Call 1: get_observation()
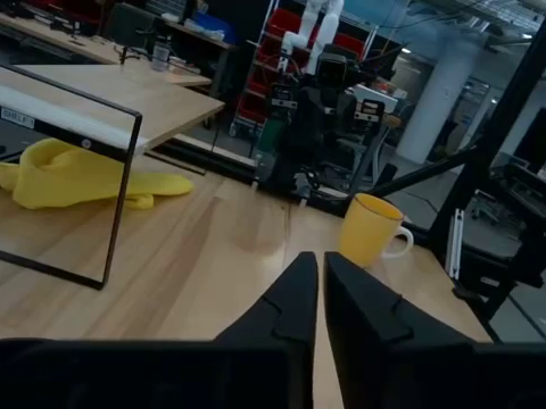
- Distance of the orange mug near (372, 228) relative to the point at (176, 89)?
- 15.8 inches
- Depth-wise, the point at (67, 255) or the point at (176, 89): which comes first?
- the point at (67, 255)
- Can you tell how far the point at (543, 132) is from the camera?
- 179.8 inches
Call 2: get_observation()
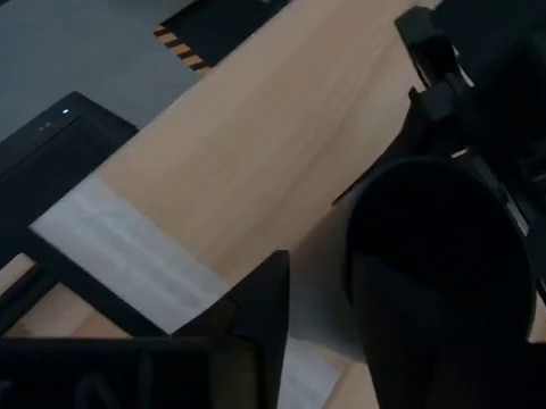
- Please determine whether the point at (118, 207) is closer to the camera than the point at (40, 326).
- yep
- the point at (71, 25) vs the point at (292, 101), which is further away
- the point at (71, 25)
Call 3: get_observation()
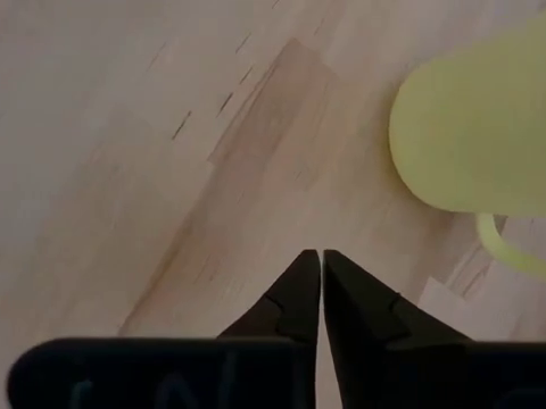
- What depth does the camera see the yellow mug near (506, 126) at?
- 5.1 inches
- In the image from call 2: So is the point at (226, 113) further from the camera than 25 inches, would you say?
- nope
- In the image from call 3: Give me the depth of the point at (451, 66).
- 6.3 inches
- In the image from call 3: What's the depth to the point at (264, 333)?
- 2.4 inches
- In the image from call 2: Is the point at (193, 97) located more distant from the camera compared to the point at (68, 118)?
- nope
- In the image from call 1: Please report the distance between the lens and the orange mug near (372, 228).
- 22.4 inches
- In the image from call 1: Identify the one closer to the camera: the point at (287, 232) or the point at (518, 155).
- the point at (287, 232)
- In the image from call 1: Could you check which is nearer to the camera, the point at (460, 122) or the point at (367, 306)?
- the point at (367, 306)
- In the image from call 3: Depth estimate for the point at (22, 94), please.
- 5.2 inches
